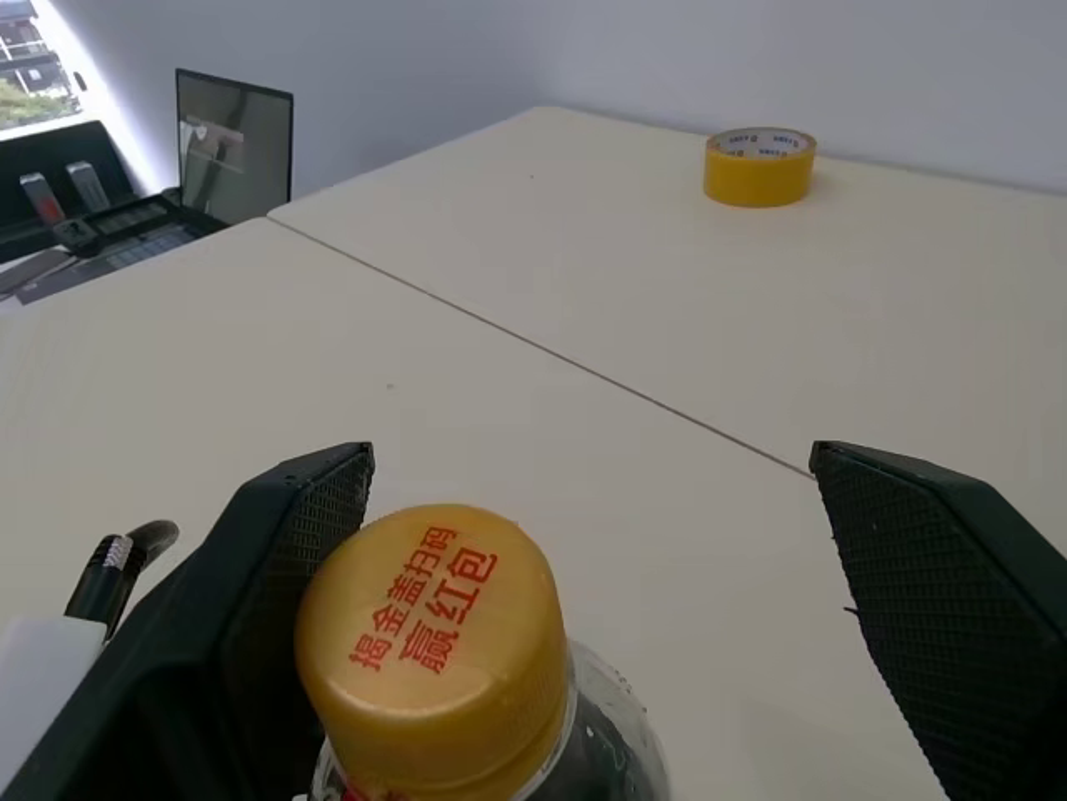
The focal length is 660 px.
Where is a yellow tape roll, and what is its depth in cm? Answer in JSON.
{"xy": [757, 167], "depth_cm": 47.7}
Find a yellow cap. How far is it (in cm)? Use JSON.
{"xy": [430, 641], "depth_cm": 6.8}
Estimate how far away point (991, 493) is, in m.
0.072
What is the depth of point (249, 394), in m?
0.368
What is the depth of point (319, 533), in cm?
7.7
